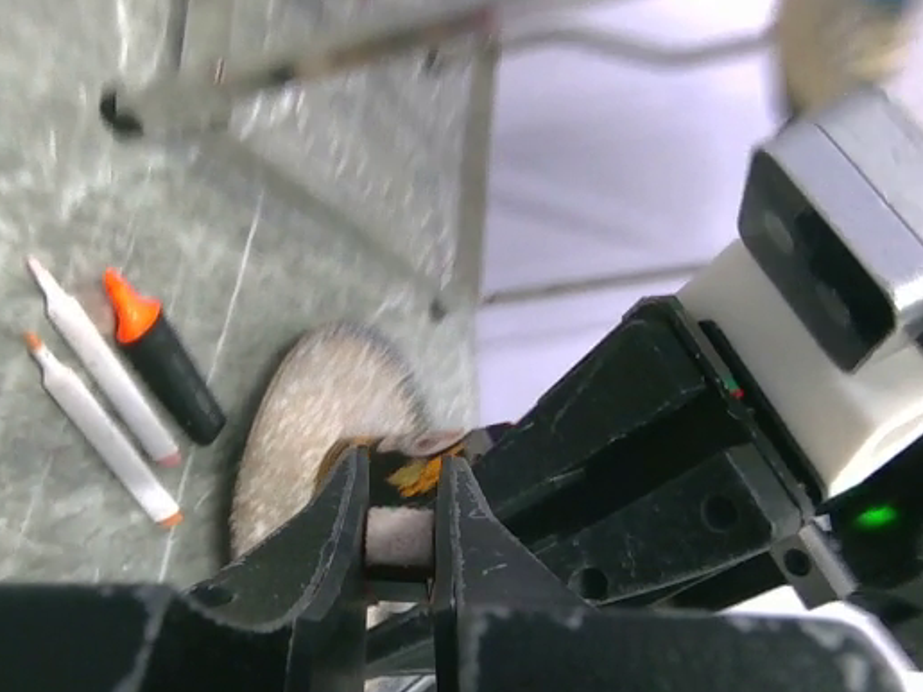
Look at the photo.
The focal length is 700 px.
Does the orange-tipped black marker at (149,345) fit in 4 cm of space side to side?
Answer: Yes
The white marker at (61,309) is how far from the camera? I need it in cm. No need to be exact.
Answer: The camera is 29 cm from the white marker at (61,309).
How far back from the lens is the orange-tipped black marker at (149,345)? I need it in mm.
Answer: Maybe 324 mm.
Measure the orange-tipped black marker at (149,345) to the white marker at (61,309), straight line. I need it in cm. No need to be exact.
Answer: Just about 4 cm.
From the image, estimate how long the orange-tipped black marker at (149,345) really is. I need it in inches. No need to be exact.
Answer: My estimate is 4 in.
